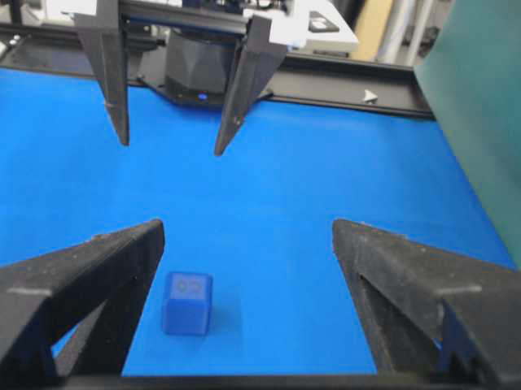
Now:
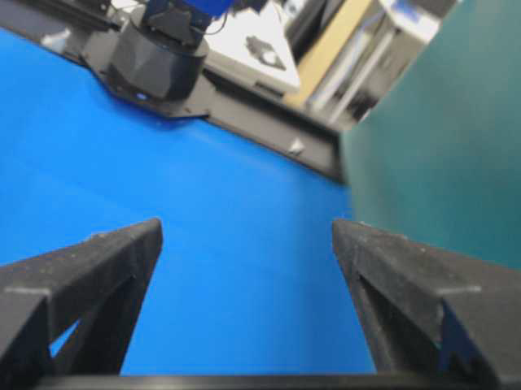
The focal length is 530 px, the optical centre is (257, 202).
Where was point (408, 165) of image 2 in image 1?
[493, 75]
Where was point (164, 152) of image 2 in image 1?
[238, 141]
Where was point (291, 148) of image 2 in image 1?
[363, 100]
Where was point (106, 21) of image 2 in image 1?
[152, 40]
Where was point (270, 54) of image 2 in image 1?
[319, 20]
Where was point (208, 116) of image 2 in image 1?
[272, 95]
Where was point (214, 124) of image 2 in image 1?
[280, 101]
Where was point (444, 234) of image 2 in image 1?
out of view
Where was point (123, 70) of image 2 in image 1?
[178, 77]
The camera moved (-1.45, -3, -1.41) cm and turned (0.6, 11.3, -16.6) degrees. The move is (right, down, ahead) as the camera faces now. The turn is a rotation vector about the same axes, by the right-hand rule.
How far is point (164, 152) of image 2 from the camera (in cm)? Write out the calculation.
In image 1: (238, 141)
Lens distortion: small
With the camera's turn undone = (238, 141) rotated by (-0.6, -11.3, 16.6) degrees = (151, 127)
Parallax in y = 127 - 152 = -25 px
Pixels from centre = 127 - 202 = -75 px
Depth = (focal length * move down - pixels from centre * move ahead) / parallax = (530 * (-3) - (-75) * (-1.41)) / (-25) = (-1590 - 105.75) / (-25) = -1695.75 / (-25) = 67.8 cm
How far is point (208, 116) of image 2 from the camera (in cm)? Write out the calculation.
In image 1: (272, 95)
Lens distortion: small
With the camera's turn undone = (272, 95) rotated by (-0.6, -11.3, 16.6) degrees = (198, 94)
Parallax in y = 94 - 116 = -22 px
Pixels from centre = 94 - 202 = -108 px
Depth = (focal length * move down - pixels from centre * move ahead) / parallax = (530 * (-3) - (-108) * (-1.41)) / (-22) = (-1590 - 152.28) / (-22) = -1742.28 / (-22) = 79.2 cm
